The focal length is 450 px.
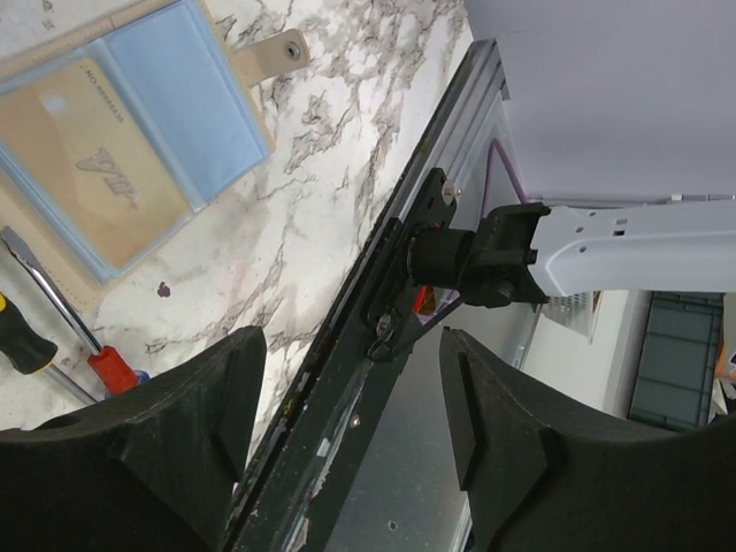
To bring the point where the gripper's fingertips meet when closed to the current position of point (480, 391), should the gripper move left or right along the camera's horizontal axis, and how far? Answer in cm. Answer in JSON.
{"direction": "right", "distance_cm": 3.1}

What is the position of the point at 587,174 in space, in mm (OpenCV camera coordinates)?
(333, -166, 692)

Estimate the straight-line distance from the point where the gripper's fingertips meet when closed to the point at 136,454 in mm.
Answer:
86

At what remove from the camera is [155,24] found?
22.7cm

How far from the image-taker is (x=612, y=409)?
6.837 ft

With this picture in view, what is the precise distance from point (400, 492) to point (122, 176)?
483mm

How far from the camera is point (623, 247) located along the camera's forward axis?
0.315m

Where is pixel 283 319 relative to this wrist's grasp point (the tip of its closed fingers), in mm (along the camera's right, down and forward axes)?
(-61, 10, 199)

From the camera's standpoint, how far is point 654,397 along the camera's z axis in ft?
6.648

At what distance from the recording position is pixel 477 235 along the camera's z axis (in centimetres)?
41.3

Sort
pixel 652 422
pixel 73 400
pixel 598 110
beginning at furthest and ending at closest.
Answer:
pixel 652 422 > pixel 598 110 > pixel 73 400

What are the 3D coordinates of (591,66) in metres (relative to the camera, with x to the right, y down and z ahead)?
(0.269, -0.264, 0.547)

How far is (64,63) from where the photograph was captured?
206 mm

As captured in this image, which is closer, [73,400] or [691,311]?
[73,400]

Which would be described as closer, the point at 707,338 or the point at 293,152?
the point at 293,152

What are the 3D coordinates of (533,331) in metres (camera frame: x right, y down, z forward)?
(0.343, 0.107, 0.958)

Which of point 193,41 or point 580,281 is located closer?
point 193,41

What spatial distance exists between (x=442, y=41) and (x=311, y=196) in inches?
10.26

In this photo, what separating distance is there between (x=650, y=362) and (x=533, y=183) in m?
1.779

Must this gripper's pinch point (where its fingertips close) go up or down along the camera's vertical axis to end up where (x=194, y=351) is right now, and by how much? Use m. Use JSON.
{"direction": "down", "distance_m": 0.026}

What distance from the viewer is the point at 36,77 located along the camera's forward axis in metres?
0.197

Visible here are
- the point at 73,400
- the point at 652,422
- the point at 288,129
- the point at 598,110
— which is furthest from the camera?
the point at 652,422

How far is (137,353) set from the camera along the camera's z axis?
0.838ft

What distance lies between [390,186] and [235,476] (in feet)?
1.172

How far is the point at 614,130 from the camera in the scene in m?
0.610

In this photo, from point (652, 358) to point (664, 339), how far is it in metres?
0.105

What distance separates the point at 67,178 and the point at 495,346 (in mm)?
679
